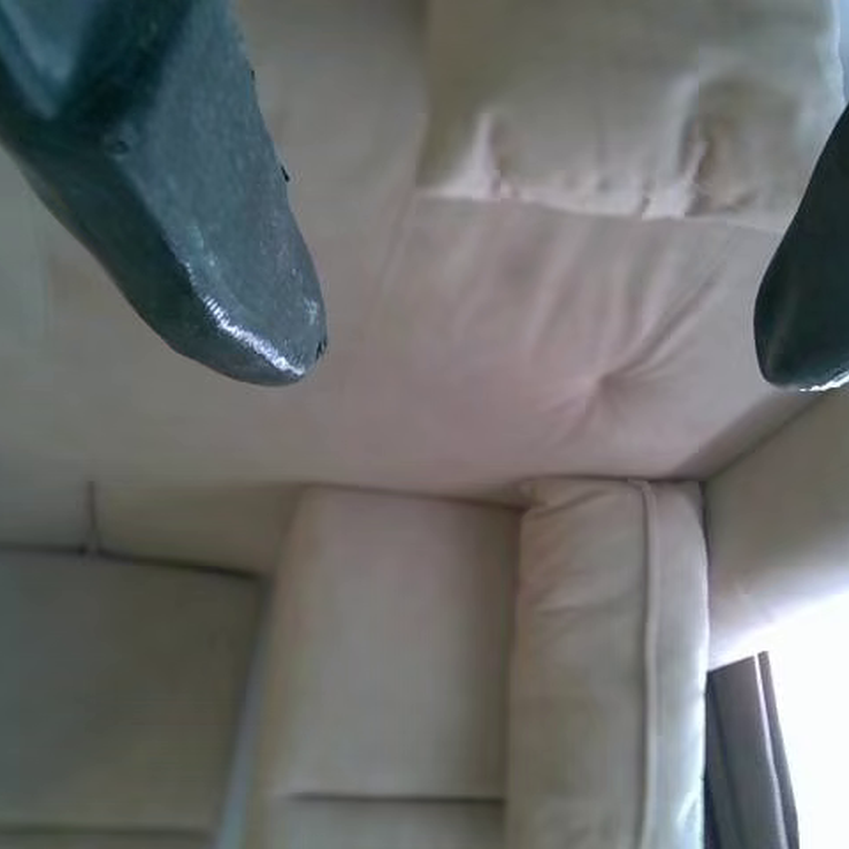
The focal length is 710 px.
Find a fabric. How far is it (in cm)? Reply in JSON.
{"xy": [611, 605], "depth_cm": 92.9}
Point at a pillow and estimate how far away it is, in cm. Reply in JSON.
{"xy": [623, 107], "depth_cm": 39.3}
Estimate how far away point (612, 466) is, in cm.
96.3
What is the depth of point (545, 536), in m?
0.95
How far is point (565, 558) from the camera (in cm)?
94.0
